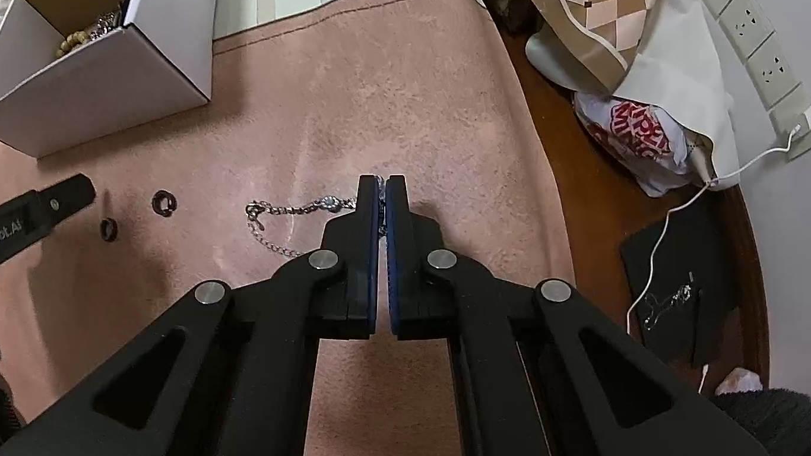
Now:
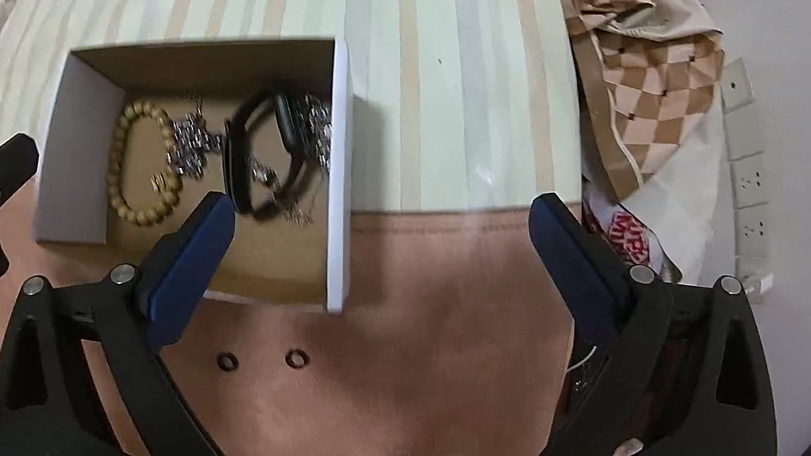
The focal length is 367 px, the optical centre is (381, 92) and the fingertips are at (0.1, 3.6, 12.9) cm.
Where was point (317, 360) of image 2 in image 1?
[184, 198]
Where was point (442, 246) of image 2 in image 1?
[298, 40]
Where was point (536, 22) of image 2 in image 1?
out of view
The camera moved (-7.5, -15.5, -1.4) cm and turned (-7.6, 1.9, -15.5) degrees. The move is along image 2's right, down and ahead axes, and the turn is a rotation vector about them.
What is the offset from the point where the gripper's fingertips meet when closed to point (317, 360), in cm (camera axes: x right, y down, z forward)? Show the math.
In image 1: (184, 198)
Lens distortion: too large to triangulate
Estimated depth ≈ 17.2 cm
Right of the camera ≈ -3.8 cm
Down from the camera ≈ 15.9 cm
Offset = (right, down, depth) - fingertips = (-3.8, 15.9, 17.2) - (0.1, 3.6, 12.9) = (-3.9, 12.3, 4.3) cm
Would the fingertips close on that exact spot? no
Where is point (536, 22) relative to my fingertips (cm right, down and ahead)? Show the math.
In image 1: out of view, so can't triangulate
Estimated depth ≈ 24.6 cm
Right of the camera ≈ 11.3 cm
Down from the camera ≈ -5.1 cm
Offset = (right, down, depth) - fingertips = (11.3, -5.1, 24.6) - (0.1, 3.6, 12.9) = (11.2, -8.7, 11.7) cm
Would the fingertips close on that exact spot? no
